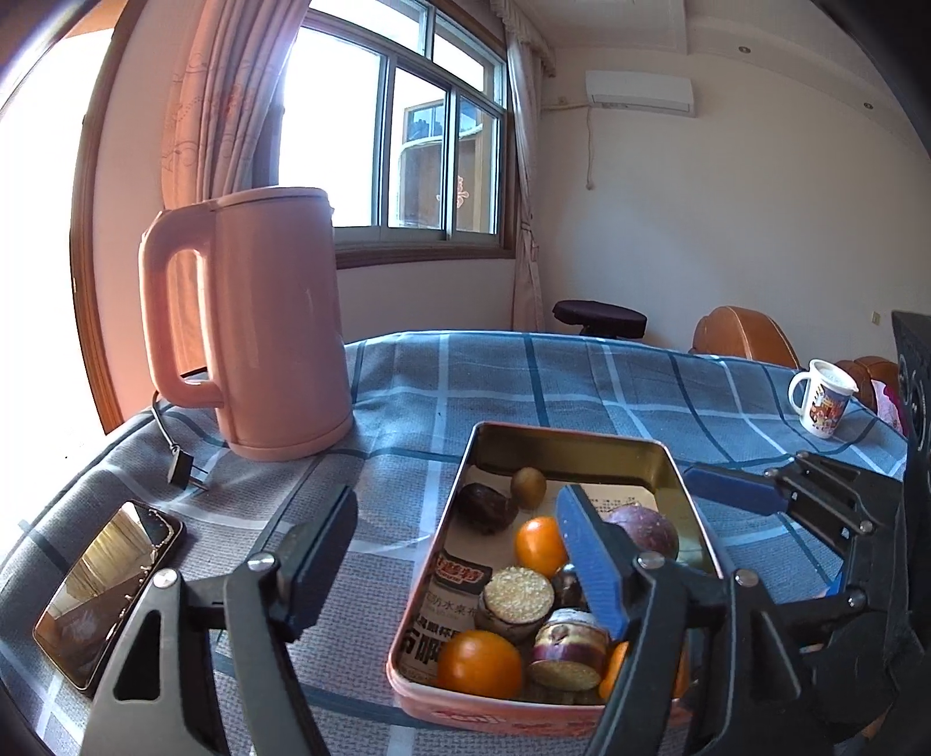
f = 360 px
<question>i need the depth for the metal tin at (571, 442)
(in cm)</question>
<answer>roughly 25.0 cm</answer>
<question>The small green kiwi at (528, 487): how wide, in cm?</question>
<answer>roughly 2.6 cm</answer>
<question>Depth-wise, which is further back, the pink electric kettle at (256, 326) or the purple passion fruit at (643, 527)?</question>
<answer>the pink electric kettle</answer>
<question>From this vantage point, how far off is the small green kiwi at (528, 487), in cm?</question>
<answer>roughly 23.5 cm</answer>
